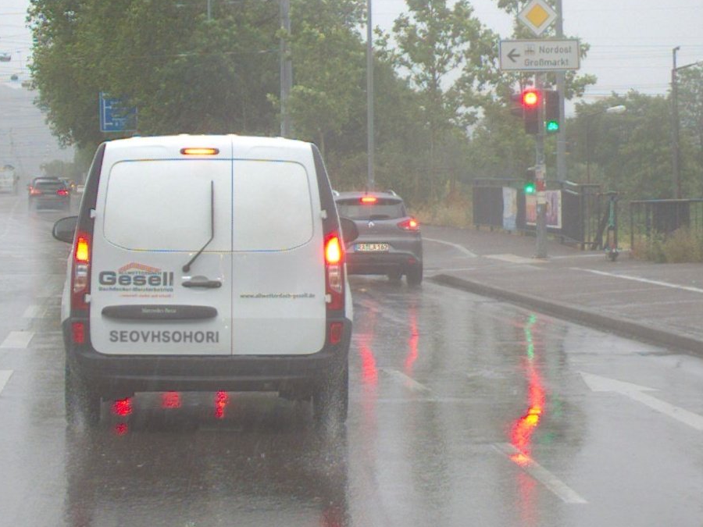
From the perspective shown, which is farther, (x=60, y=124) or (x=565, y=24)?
(x=565, y=24)

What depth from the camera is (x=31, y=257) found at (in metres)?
15.6

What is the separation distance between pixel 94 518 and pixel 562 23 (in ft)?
118

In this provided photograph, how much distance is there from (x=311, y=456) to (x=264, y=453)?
667mm

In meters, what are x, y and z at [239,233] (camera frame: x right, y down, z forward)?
(-0.66, -0.18, 15.71)

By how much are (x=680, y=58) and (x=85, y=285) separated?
35.5 metres

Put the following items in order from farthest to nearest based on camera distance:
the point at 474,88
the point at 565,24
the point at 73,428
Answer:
1. the point at 474,88
2. the point at 565,24
3. the point at 73,428

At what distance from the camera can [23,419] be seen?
15669 millimetres

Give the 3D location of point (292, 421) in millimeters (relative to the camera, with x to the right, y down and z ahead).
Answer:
(-346, 919, 15730)

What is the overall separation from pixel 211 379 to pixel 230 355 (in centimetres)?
18

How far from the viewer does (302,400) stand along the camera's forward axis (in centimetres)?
1622

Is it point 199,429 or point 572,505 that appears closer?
point 199,429

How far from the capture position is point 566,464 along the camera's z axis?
5088cm

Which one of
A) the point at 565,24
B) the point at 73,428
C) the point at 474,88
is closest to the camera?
the point at 73,428

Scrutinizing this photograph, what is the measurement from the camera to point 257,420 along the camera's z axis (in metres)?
15.8

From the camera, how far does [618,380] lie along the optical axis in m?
50.3

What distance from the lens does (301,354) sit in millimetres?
15718

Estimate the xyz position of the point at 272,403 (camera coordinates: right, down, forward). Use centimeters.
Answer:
(-46, 82, 1576)

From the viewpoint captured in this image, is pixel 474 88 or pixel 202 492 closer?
pixel 202 492

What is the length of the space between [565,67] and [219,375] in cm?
3555

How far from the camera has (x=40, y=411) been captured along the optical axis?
15.6m

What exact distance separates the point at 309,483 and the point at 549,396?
1389 inches

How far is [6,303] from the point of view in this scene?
15.8 m
